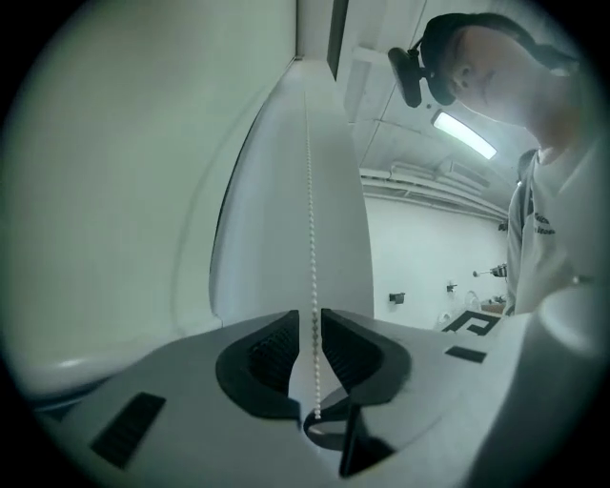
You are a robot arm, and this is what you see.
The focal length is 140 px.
Prompt: Compute the depth of the spot at pixel (x=389, y=325) in camera coordinates.
Options: 1.5 cm | 6.4 cm | 3.1 cm | 0.7 cm
Response: 6.4 cm

Prompt: Tell me the distance between the camera and the spot at pixel (x=359, y=133).
Options: 139.9 cm | 583.9 cm | 68.5 cm | 285.8 cm
Response: 139.9 cm

Prompt: what depth is the spot at pixel (x=247, y=267) at
Options: 40.8 cm | 18.6 cm
Response: 18.6 cm

Prompt: Tell me the distance from the viewpoint to the spot at pixel (x=363, y=172).
Options: 1577.3 cm | 729.6 cm | 156.1 cm | 337.5 cm
Response: 156.1 cm

Prompt: Find the distance between the spot at pixel (x=243, y=261) and the camera.
Options: 18.8 cm | 11.9 cm
Response: 18.8 cm

Prompt: How far away from the viewer does the spot at pixel (x=343, y=325) sit?
Options: 7.6 cm | 4.9 cm
Response: 7.6 cm

Prompt: Estimate depth: the spot at pixel (x=265, y=329).
Options: 2.0 cm | 3.8 cm | 7.2 cm
Response: 7.2 cm

